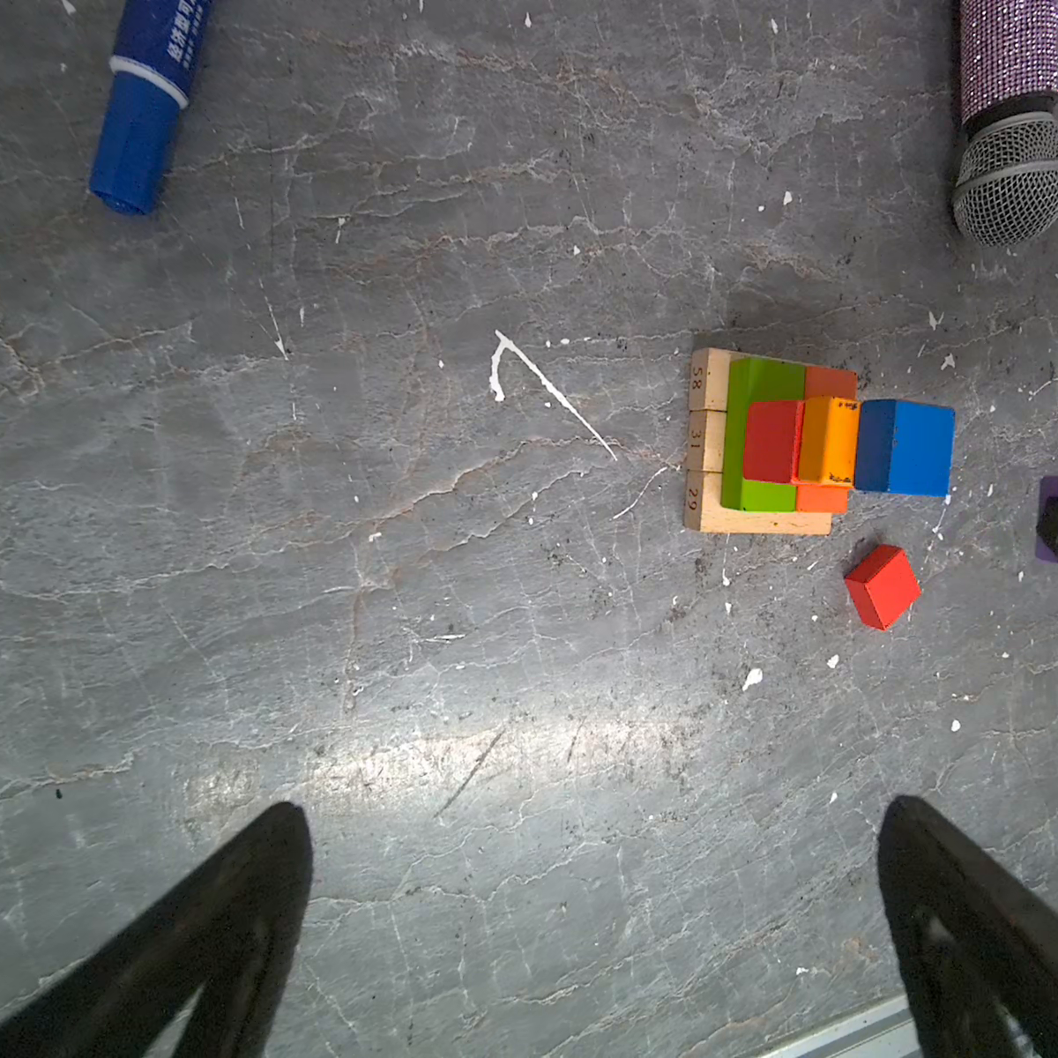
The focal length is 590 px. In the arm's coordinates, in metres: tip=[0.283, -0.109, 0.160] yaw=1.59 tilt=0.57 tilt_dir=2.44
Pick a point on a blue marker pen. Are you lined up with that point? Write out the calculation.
Blue marker pen: pixel (141, 111)
Spot straight below the gripper: (444, 622)
Offset right in the image ≈ -0.086 m
Offset up in the image ≈ 0.153 m
Image right, in the arm's axes = (cos(yaw), sin(yaw)) = (cos(1.59), sin(1.59)) = (-0.019, 1.000)
Image up, in the arm's axes = (-sin(yaw), cos(yaw)) = (-1.000, -0.019)
Move = offset right · image right + offset up · image up = -0.086 · (-0.019, 1.000) + 0.153 · (-1.000, -0.019) = (-0.151, -0.089) m
Goal = tip + move = (0.283, -0.109) + (-0.151, -0.089) = (0.132, -0.198) m
Length of the move = √((-0.151)² + (-0.089)²) = 0.175 m
Lined up (within 0.02 m)? 0.175 ≥ 0.02, so no
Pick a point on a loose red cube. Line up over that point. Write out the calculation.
Loose red cube: pixel (883, 587)
Spot straight below the gripper: (444, 622)
Offset right in the image ≈ 0.220 m
Offset up in the image ≈ -0.001 m
Image right, in the arm's axes = (cos(yaw), sin(yaw)) = (cos(1.59), sin(1.59)) = (-0.019, 1.000)
Image up, in the arm's axes = (-sin(yaw), cos(yaw)) = (-1.000, -0.019)
Move = offset right · image right + offset up · image up = 0.220 · (-0.019, 1.000) + (-0.001) · (-1.000, -0.019) = (-0.003, 0.220) m
Goal = tip + move = (0.283, -0.109) + (-0.003, 0.220) = (0.280, 0.111) m
Length of the move = √((-0.003)² + 0.220²) = 0.220 m
Lined up before the move (within 0.02 m)? 0.220 ≥ 0.02, so no
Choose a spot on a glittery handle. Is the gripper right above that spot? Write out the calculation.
Glittery handle: pixel (1010, 50)
Spot straight below the gripper: (444, 622)
Offset right in the image ≈ 0.262 m
Offset up in the image ≈ 0.241 m
Image right, in the arm's axes = (cos(yaw), sin(yaw)) = (cos(1.59), sin(1.59)) = (-0.019, 1.000)
Image up, in the arm's axes = (-sin(yaw), cos(yaw)) = (-1.000, -0.019)
Move = offset right · image right + offset up · image up = 0.262 · (-0.019, 1.000) + 0.241 · (-1.000, -0.019) = (-0.246, 0.257) m
Goal = tip + move = (0.283, -0.109) + (-0.246, 0.257) = (0.037, 0.148) m
Length of the move = √((-0.246)² + 0.257²) = 0.356 m
Lined up (within 0.02 m)? 0.356 ≥ 0.02, so no
